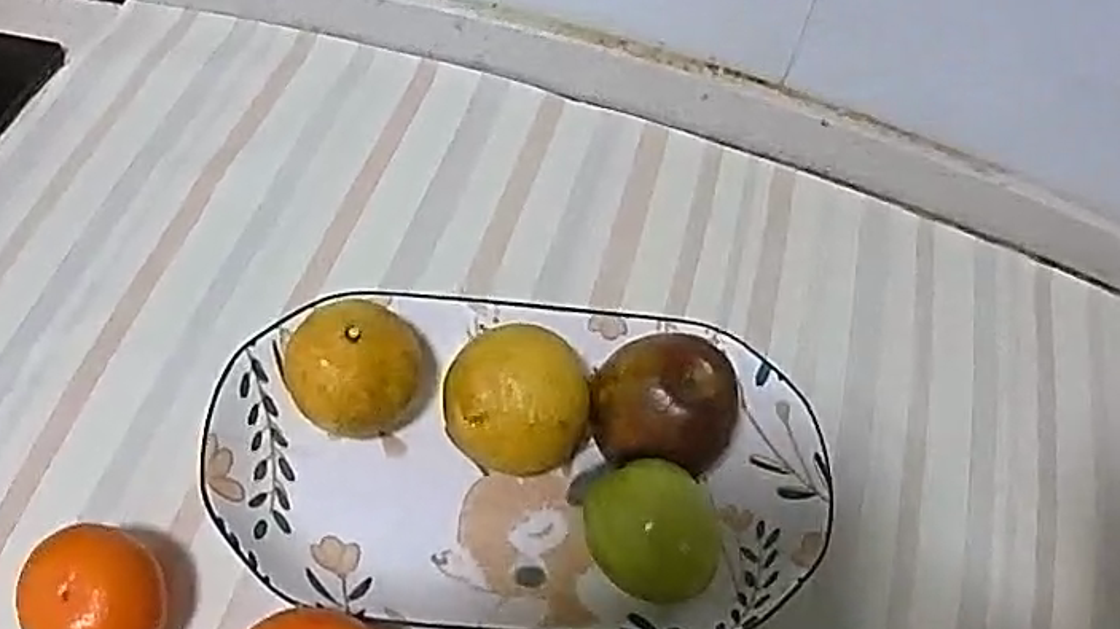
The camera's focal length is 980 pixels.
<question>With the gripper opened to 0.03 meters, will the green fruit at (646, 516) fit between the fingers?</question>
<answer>Nope</answer>
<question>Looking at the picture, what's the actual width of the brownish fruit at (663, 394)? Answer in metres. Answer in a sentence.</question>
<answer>From the image, the width of the brownish fruit at (663, 394) is estimated at 0.064 meters.</answer>
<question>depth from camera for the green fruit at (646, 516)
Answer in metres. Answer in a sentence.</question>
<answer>Judging by eye, the green fruit at (646, 516) is 0.377 meters from the camera.</answer>
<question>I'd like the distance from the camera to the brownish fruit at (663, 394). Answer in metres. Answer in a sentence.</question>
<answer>Seen from the camera, the brownish fruit at (663, 394) lies at a depth of 0.401 meters.</answer>
